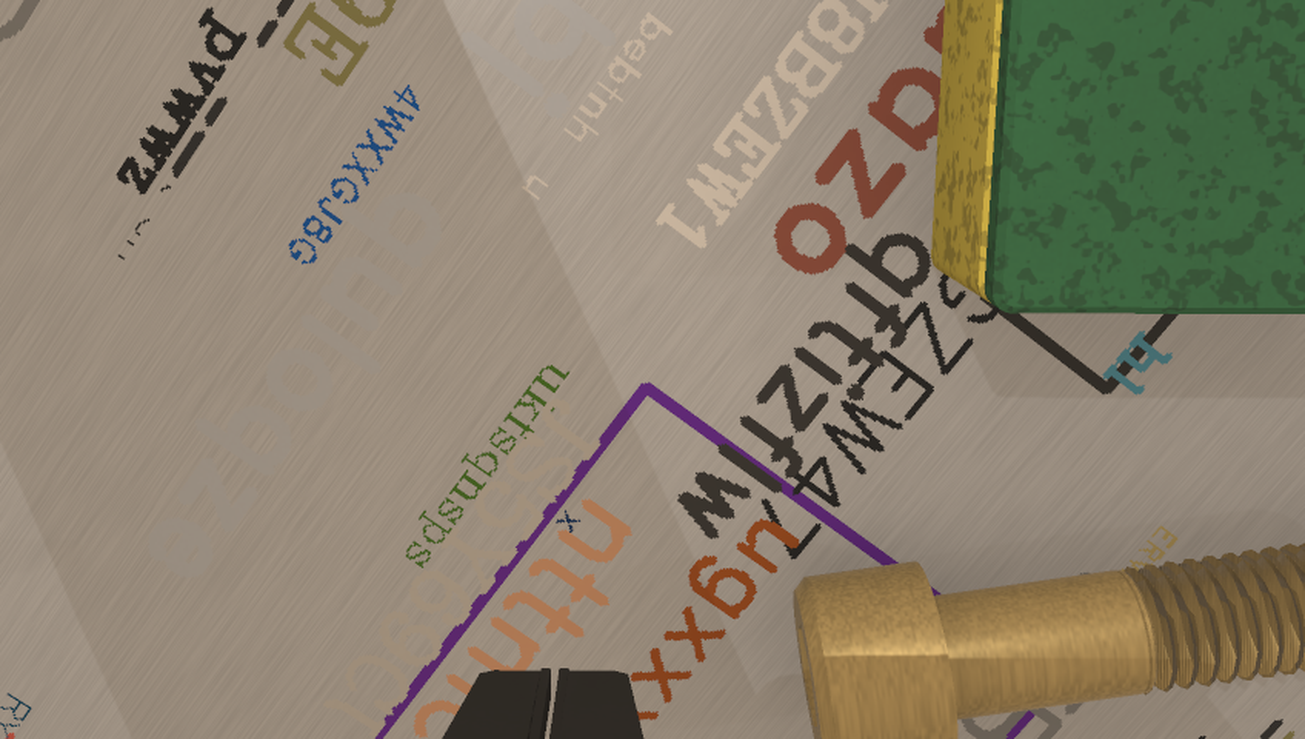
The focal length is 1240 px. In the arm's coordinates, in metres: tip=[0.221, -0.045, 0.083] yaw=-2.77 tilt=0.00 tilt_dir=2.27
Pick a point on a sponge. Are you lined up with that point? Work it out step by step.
Sponge: at (1124, 156)
Spot straight below the gripper: (579, 512)
Offset right in the picture ≈ 0.070 m
Offset up in the picture ≈ 0.062 m
Picture right, in the arm's axes = (cos(yaw), sin(yaw)) = (cos(-2.77), sin(-2.77)) = (-0.932, -0.363)
Picture up, in the arm's axes = (-sin(yaw), cos(yaw)) = (0.363, -0.932)
Move = offset right × picture right + offset up × picture up = 0.070 × (-0.932, -0.363) + 0.062 × (0.363, -0.932) = (-0.043, -0.083) m
New position = tip + move = (0.221, -0.045) + (-0.043, -0.083) = (0.178, -0.128) m
Distance to move = √((-0.043)² + (-0.083)²) = 0.093 m
Lined up (within 0.02 m)? 0.093 ≥ 0.02, so no
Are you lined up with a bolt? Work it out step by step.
Bolt: at (1037, 639)
Spot straight below the gripper: (579, 512)
Offset right in the picture ≈ 0.070 m
Offset up in the picture ≈ -0.011 m
Picture right, in the arm's axes = (cos(yaw), sin(yaw)) = (cos(-2.77), sin(-2.77)) = (-0.932, -0.363)
Picture up, in the arm's axes = (-sin(yaw), cos(yaw)) = (0.363, -0.932)
Move = offset right × picture right + offset up × picture up = 0.070 × (-0.932, -0.363) + (-0.011) × (0.363, -0.932) = (-0.069, -0.015) m
New position = tip + move = (0.221, -0.045) + (-0.069, -0.015) = (0.152, -0.060) m
Distance to move = √((-0.069)² + (-0.015)²) = 0.071 m
Lined up (within 0.02 m)? 0.071 ≥ 0.02, so no
